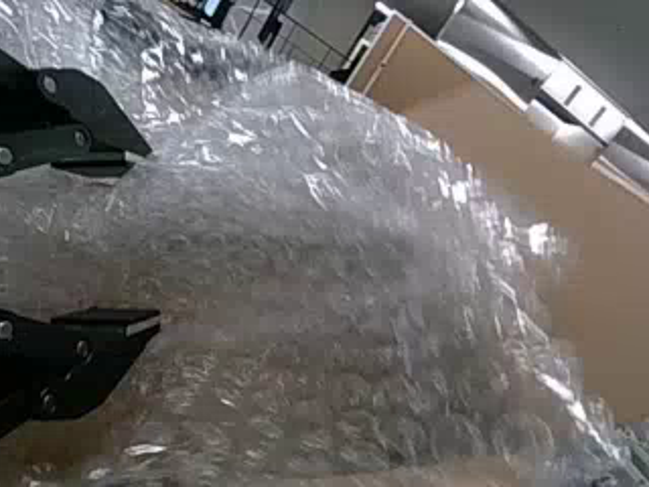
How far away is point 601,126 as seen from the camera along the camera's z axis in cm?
431.4

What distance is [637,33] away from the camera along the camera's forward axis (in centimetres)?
333.4

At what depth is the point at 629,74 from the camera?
3901mm

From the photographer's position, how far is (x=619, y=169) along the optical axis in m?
4.542
